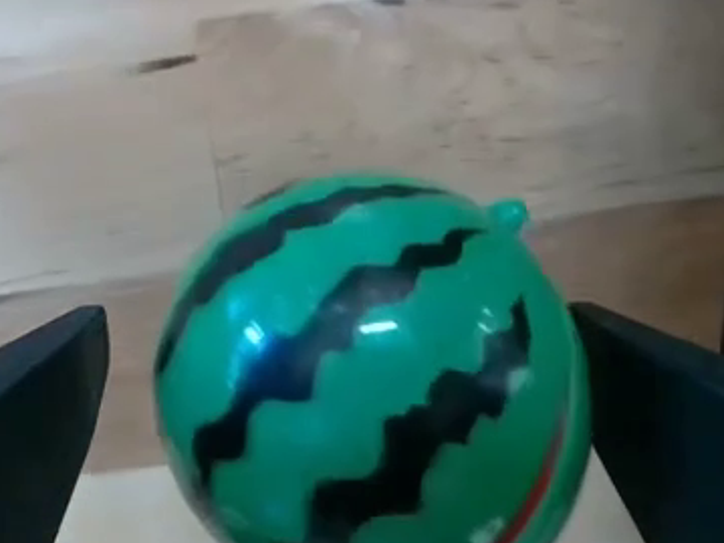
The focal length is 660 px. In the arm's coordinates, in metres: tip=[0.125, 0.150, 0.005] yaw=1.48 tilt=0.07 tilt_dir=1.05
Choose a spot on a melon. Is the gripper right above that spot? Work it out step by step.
Melon: pixel (368, 384)
Where the gripper would land: (346, 332)
Error right in the picture ≈ -0.003 m
Error up in the picture ≈ 0.014 m (measured in the arm's xy plane; from this camera angle, the point appears below the landing spot)
Picture right, in the arm's axes = (cos(yaw), sin(yaw)) = (cos(1.48), sin(1.48)) = (0.091, 0.996)
Picture up, in the arm's axes = (-sin(yaw), cos(yaw)) = (-0.996, 0.091)
Move = error right × picture right + error up × picture up = -0.003 × (0.091, 0.996) + 0.014 × (-0.996, 0.091) = (-0.014, -0.002) m
New position = tip + move = (0.125, 0.150) + (-0.014, -0.002) = (0.111, 0.148) m
Distance to move = √((-0.014)² + (-0.002)²) = 0.014 m
Lined up (within 0.02 m)? 0.014 < 0.02, so yes
